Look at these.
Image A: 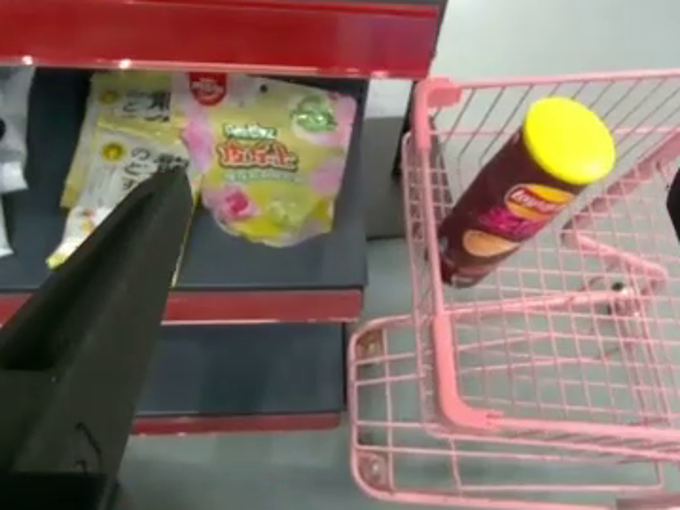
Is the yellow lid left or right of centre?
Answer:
right
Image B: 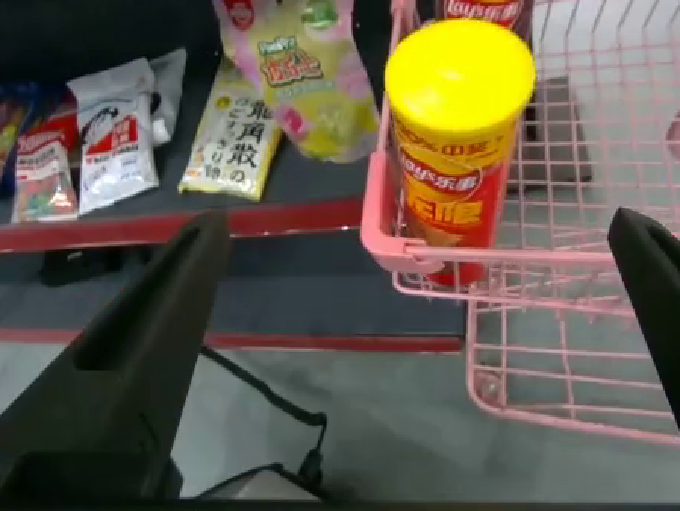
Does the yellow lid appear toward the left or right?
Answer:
right
